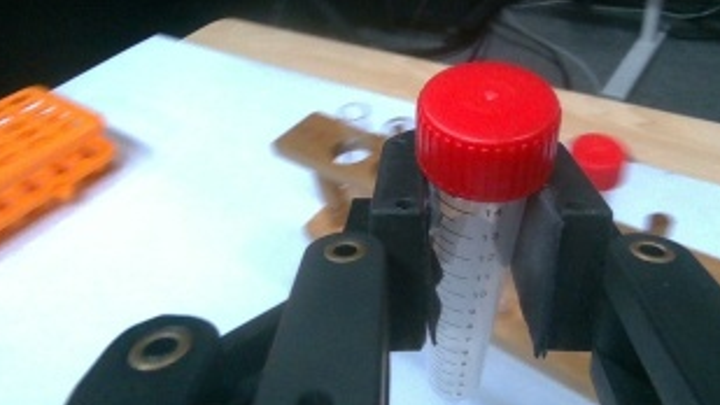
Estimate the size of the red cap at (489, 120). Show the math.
Real size: about 1.9 cm
Edge pixels: (489, 64), (489, 201)
Apparent size = 201 - 64 = 137 px
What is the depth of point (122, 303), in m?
0.31
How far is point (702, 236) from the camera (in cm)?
30.5
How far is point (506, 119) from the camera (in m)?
0.06
